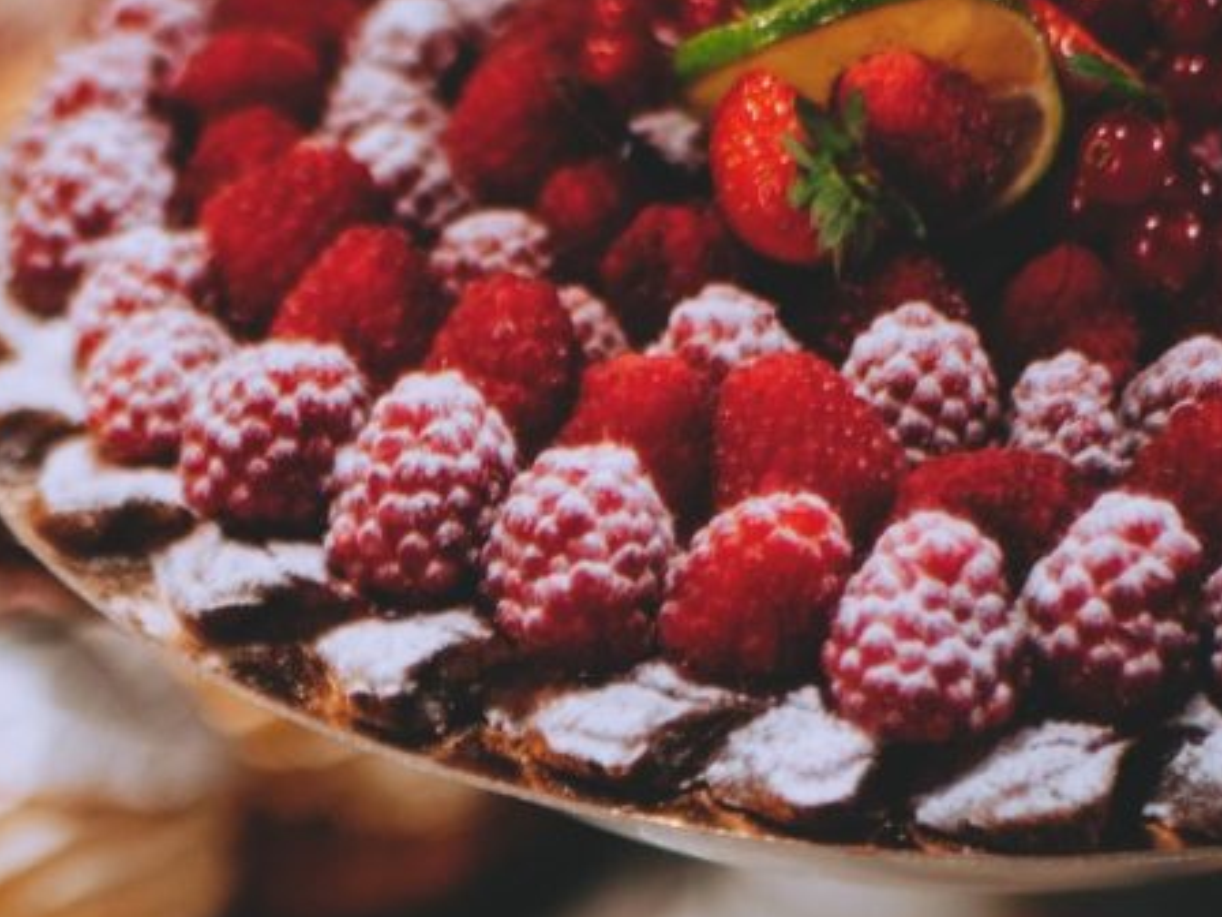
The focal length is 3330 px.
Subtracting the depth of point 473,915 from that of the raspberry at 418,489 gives -13 cm.
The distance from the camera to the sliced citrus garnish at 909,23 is 36 cm.
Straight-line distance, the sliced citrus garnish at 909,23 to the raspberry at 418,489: 8 cm.
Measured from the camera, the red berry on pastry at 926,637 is 32 cm away.
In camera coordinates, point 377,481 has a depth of 34 cm.
